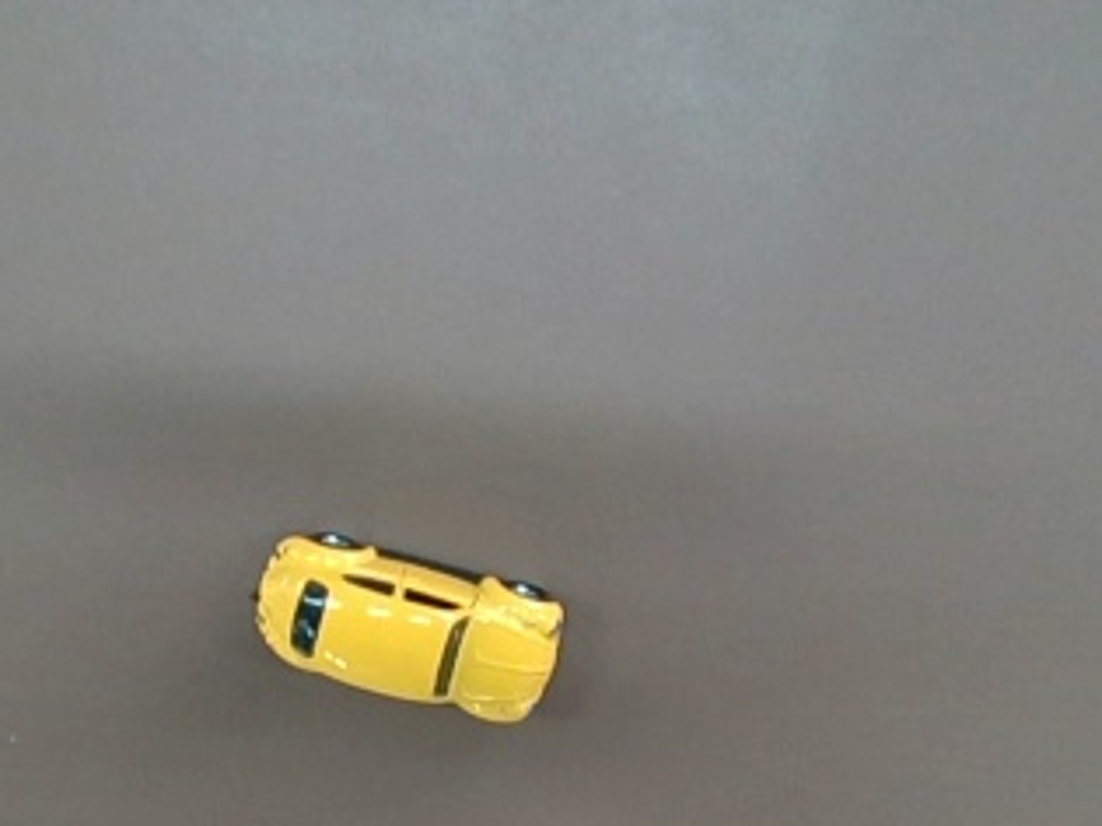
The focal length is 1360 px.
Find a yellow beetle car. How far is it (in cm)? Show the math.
Pixel: (383, 621)
Endpoints: (262, 587), (553, 664)
Size in the image = √((553 - 262)² + (664 - 587)²) = 301 px
Real size ≈ 10.4 cm
Distance = focal length × real size / size in the image = 1360 × 10.4 / 301 = 47.0 cm
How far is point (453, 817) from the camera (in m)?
0.51
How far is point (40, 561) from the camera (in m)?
0.49
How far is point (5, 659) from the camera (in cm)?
50.0
